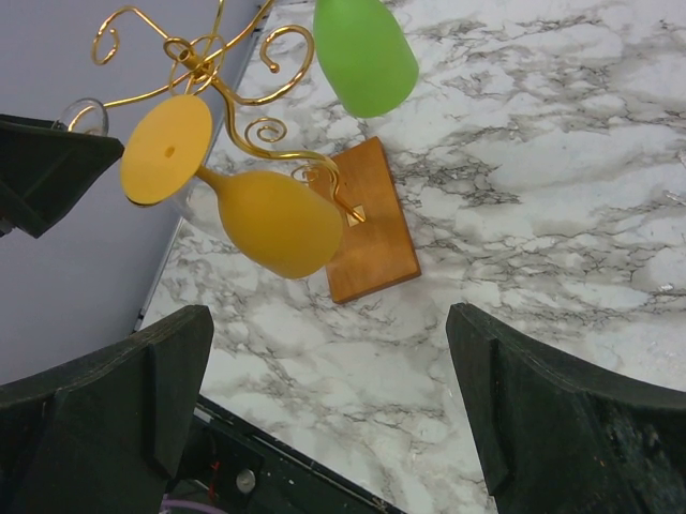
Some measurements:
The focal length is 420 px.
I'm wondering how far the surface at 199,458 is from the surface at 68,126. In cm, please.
Looks like 44.7 cm.
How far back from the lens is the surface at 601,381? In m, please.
Close to 0.077 m.
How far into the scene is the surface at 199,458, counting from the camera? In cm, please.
56.5 cm, roughly.
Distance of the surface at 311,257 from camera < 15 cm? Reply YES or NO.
NO.
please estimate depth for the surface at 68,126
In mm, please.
That's 316 mm.
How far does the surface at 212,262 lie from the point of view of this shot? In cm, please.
69.7 cm or so.
